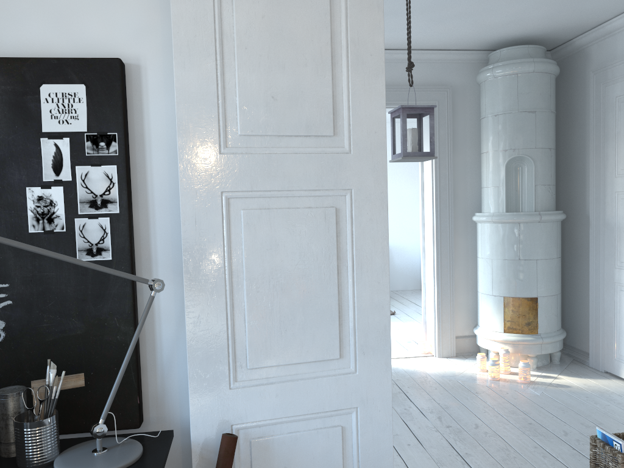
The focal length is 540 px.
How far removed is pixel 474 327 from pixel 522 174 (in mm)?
1450

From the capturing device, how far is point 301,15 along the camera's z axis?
5.45ft

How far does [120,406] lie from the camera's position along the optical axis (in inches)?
67.6

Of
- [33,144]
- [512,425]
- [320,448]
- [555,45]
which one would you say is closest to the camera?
[33,144]

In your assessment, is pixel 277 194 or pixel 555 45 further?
pixel 555 45

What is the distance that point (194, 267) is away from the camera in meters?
1.61

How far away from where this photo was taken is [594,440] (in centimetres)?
265

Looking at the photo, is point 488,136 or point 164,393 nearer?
point 164,393

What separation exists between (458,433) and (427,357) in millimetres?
1725

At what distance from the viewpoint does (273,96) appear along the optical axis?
1651mm

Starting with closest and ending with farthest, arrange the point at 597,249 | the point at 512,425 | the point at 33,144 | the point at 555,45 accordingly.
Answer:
the point at 33,144
the point at 512,425
the point at 597,249
the point at 555,45

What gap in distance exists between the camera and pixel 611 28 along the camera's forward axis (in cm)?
420

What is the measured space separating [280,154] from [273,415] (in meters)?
0.82

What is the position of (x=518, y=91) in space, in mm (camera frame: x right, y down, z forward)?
(1719, -1270, 4490)

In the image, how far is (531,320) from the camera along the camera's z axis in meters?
4.55

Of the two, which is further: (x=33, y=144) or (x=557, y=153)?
(x=557, y=153)

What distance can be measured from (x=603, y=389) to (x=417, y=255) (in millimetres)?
5173

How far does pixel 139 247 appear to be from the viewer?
1.75 meters

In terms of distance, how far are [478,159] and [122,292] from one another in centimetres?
409

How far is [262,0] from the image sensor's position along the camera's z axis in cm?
163

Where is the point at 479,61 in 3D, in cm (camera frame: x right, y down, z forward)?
(154, -168, 498)

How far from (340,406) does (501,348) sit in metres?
3.15

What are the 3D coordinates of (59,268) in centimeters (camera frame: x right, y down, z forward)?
(-78, 8, 167)
